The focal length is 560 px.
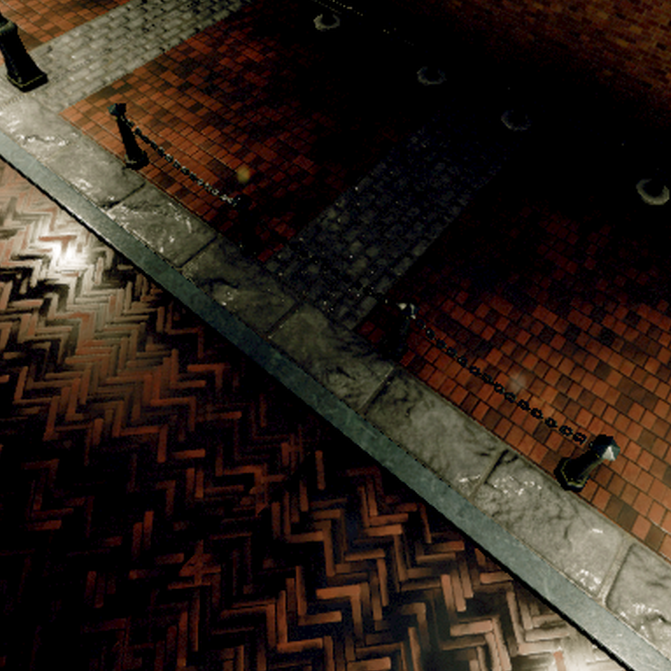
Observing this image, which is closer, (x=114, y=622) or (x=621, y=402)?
(x=114, y=622)

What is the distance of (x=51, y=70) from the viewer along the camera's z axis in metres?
7.67

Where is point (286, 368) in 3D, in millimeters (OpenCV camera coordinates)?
(-477, 296, 5662)

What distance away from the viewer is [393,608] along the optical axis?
4893 mm

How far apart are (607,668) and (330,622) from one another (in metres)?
2.22

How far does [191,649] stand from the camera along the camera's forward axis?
15.6 ft

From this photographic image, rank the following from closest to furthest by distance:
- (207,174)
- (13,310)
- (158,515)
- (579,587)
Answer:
(579,587) < (158,515) < (13,310) < (207,174)

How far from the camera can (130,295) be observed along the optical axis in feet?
20.3

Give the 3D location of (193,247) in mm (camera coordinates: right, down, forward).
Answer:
(-1593, -1017, 6322)

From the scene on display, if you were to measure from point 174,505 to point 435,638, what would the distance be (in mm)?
2443

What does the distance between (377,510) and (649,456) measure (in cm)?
261

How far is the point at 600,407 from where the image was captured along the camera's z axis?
5557 mm

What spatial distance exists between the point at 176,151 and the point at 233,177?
89 centimetres

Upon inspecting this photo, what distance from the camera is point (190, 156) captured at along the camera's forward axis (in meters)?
7.00

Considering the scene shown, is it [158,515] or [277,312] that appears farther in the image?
[277,312]

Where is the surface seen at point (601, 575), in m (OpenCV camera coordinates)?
(2.23, 1.97, 4.87)

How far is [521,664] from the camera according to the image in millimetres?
4729

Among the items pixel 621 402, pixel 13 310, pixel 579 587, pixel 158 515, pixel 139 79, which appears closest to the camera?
pixel 579 587

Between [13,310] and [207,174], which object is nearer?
[13,310]

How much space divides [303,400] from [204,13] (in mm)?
6633

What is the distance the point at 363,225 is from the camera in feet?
21.4

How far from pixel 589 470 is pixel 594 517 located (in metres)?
0.53

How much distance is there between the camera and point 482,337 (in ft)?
19.3
